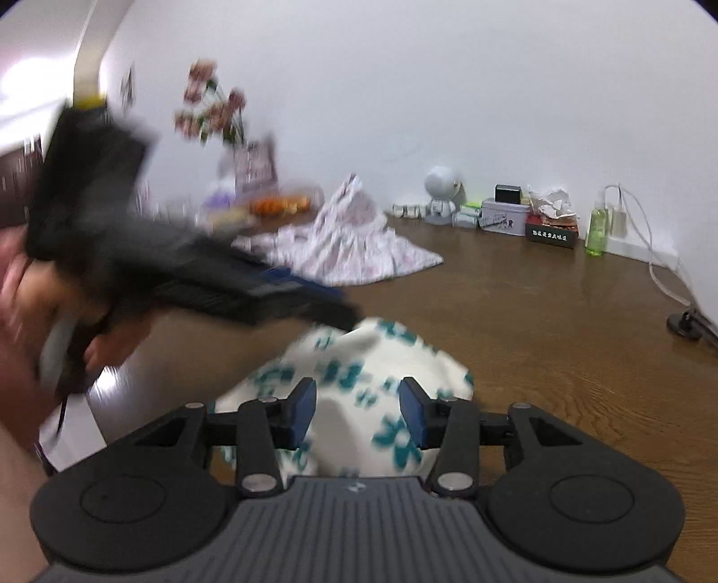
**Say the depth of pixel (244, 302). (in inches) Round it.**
around 5 inches

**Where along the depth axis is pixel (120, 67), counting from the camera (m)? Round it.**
around 1.53 metres

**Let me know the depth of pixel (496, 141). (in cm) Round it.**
around 62 centimetres

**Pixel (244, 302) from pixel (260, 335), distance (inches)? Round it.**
around 9 inches

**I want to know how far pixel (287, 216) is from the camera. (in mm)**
around 916 millimetres

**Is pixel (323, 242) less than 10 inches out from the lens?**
no

